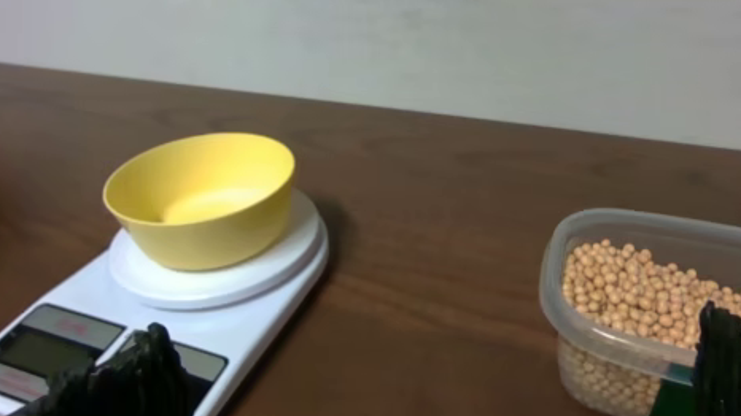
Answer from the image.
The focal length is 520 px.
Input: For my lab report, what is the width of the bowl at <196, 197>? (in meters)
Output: 0.109 m.
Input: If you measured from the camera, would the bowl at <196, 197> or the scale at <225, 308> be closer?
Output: The scale.
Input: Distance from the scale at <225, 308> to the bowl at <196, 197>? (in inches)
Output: 4.1 in.
